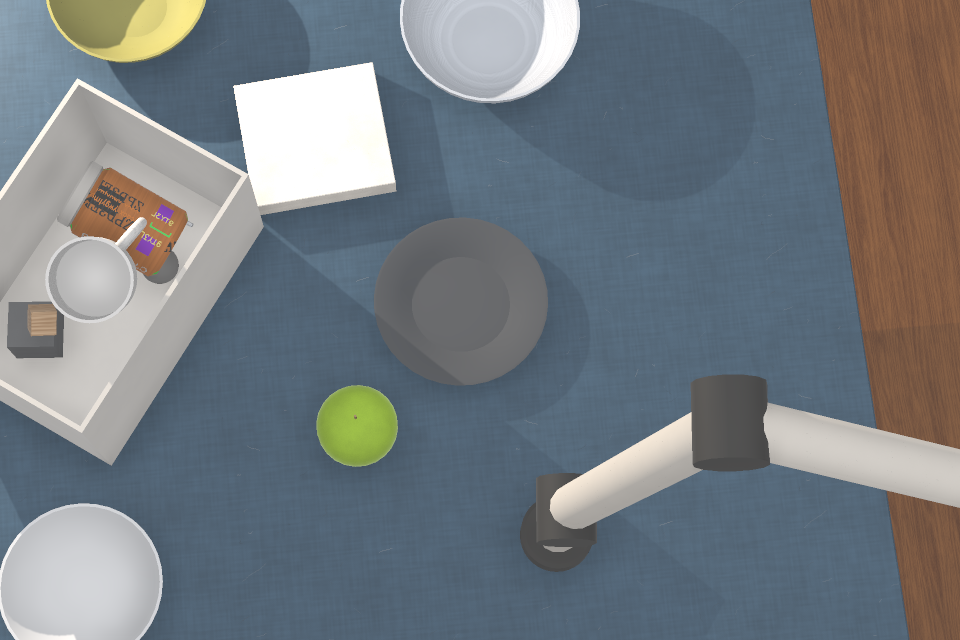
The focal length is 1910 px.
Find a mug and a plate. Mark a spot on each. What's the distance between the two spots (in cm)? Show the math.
Mug: at (93, 276), depth ≈ 190.9 cm
Plate: at (460, 301), depth ≈ 202.2 cm
Difference in the image plane ≈ 36.7 cm
Depth difference = 202.2 − 190.9 = 11.3 cm
Distance = √(difference in the image plane² + depth difference²) = √(36.7² + 11.3²) = 38.4 cm
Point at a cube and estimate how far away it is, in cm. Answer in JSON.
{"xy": [30, 343], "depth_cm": 195.3}
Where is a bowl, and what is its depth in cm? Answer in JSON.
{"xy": [80, 577], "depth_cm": 193.9}
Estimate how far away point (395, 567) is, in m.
1.95
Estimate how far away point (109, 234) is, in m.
1.91
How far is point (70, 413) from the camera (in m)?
1.98
